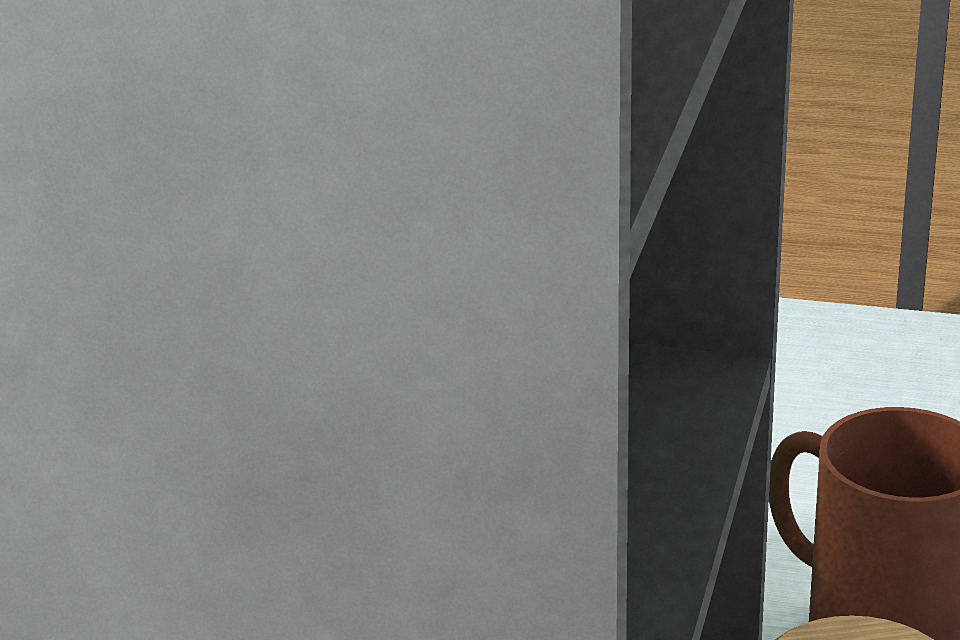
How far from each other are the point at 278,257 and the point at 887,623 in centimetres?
39.5

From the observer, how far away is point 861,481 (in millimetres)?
971

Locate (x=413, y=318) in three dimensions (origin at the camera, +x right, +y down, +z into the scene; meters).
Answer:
(-0.015, 0.000, 0.473)

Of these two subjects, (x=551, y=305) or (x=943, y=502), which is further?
(x=943, y=502)

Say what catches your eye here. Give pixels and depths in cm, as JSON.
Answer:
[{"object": "mug", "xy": [877, 530], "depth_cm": 90.4}]

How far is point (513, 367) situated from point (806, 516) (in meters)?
0.618

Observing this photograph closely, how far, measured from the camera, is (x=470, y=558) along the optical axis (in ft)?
1.652

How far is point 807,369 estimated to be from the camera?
118.7cm

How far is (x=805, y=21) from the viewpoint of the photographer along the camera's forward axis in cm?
408.3

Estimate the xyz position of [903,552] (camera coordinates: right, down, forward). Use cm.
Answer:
(18.3, 10.1, 90.6)

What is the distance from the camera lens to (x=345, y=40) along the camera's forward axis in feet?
1.453

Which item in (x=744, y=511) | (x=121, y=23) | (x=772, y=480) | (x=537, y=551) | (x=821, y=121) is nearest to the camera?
(x=121, y=23)

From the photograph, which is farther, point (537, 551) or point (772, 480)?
point (772, 480)

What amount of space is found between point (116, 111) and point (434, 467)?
4.36 inches

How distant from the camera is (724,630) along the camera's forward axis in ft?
2.840

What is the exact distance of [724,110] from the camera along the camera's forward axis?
75.0 cm

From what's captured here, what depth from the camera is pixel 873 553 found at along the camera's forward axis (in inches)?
35.87

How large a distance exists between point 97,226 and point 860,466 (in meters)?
0.558
